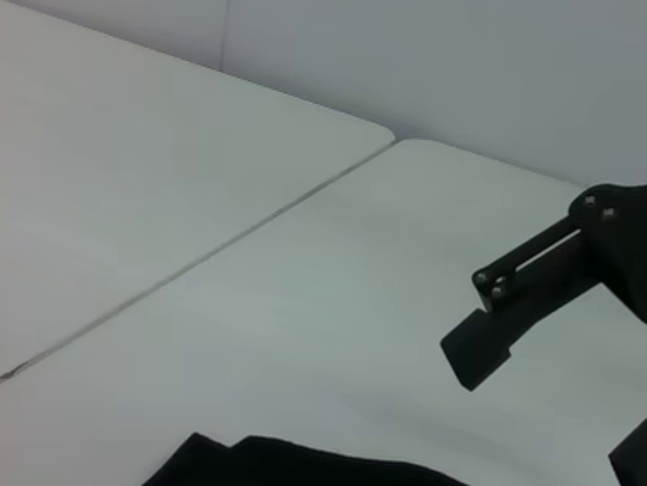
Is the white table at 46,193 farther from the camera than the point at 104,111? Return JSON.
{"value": false}

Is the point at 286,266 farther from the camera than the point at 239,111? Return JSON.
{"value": false}

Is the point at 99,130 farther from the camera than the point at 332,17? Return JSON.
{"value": false}

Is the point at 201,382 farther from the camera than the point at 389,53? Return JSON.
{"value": false}

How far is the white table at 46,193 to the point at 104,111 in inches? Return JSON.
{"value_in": 6.1}

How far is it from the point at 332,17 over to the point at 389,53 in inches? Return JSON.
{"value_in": 2.2}

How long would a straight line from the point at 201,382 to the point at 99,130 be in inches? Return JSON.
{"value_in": 12.1}

